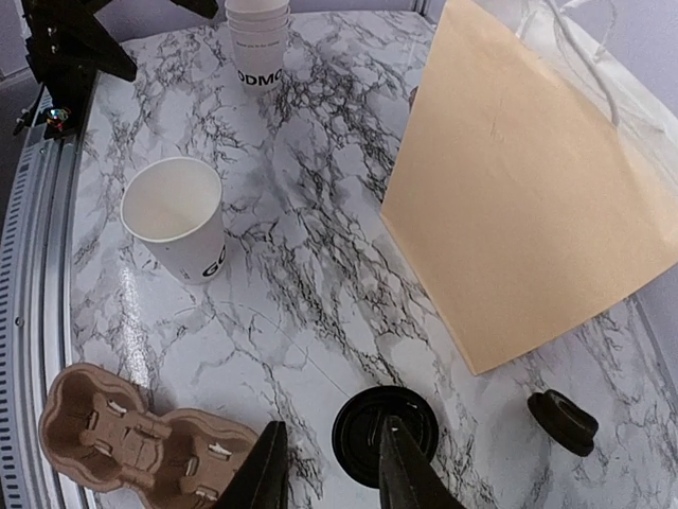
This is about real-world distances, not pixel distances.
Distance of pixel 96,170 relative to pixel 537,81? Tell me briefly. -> The distance separating pixel 537,81 and pixel 96,170 is roughly 498 mm.
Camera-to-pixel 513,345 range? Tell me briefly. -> The range from the camera to pixel 513,345 is 264 mm.
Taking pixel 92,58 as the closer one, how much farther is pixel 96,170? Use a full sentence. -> Along the viewing axis, pixel 96,170 lies beyond pixel 92,58 by 250 mm.
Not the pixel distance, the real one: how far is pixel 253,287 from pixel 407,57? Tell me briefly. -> Going straight from pixel 253,287 to pixel 407,57 covers 519 mm.
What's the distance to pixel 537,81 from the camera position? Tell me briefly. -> The range from the camera to pixel 537,81 is 161 mm.
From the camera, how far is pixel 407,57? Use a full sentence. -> Seen from the camera, pixel 407,57 lies at a depth of 610 mm.
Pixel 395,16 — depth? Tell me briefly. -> Pixel 395,16 sits 705 mm from the camera.
